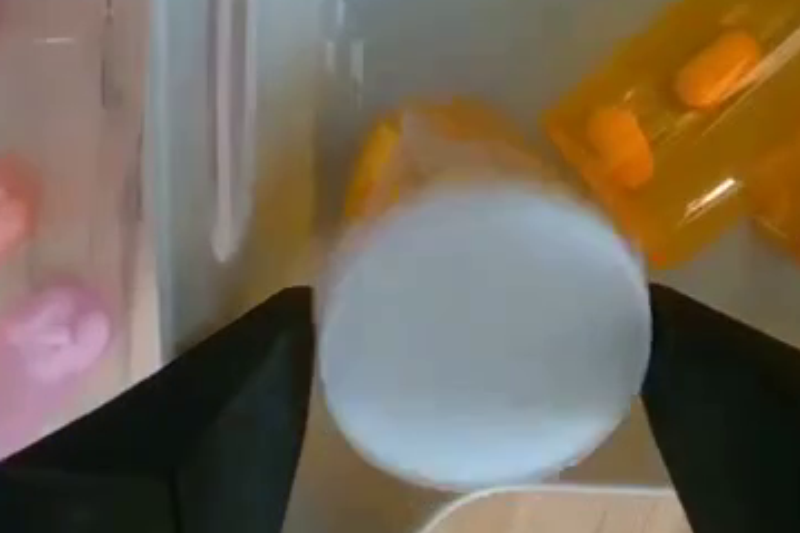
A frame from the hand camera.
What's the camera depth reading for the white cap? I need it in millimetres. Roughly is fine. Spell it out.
Eighty-eight millimetres.
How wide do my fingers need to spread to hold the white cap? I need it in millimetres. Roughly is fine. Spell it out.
Forty millimetres.
